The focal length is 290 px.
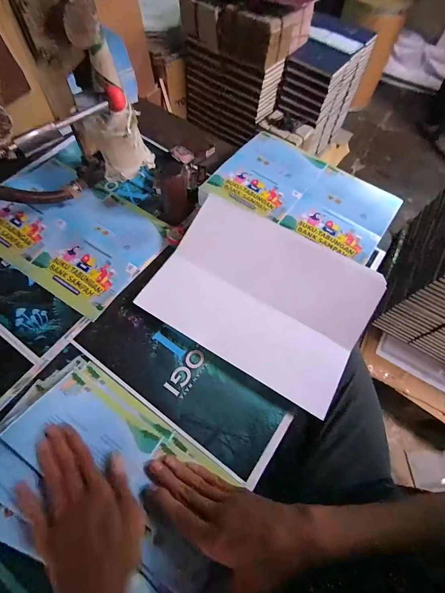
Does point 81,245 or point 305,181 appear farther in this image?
point 305,181

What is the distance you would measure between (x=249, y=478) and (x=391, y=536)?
0.151 meters

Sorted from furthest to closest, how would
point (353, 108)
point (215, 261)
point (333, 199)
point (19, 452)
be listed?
1. point (353, 108)
2. point (333, 199)
3. point (215, 261)
4. point (19, 452)

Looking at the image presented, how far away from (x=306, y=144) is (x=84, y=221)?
3.912ft

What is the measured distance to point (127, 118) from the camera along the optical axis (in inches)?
17.01

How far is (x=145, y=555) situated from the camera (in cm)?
30.9

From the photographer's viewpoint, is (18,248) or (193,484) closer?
(193,484)

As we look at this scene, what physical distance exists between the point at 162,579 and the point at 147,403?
6.98 inches

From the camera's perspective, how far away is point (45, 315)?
43.8 cm

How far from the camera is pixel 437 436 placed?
3.532 ft

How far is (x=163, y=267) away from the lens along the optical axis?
0.455m

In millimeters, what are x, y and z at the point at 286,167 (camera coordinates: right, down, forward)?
(120, -242, 551)

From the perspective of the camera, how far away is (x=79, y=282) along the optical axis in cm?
46.3

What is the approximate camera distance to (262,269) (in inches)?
18.32

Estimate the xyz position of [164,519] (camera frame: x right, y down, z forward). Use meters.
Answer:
(-0.064, 0.247, 0.326)

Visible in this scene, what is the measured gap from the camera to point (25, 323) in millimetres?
431

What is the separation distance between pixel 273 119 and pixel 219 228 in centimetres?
119.8

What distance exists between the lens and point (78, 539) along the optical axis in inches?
11.74

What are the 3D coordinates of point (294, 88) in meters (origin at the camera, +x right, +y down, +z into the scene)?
(0.314, -0.912, 1.289)

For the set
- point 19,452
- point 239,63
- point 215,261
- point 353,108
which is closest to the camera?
point 19,452

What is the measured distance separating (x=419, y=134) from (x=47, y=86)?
2.340 meters

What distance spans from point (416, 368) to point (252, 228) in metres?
0.957
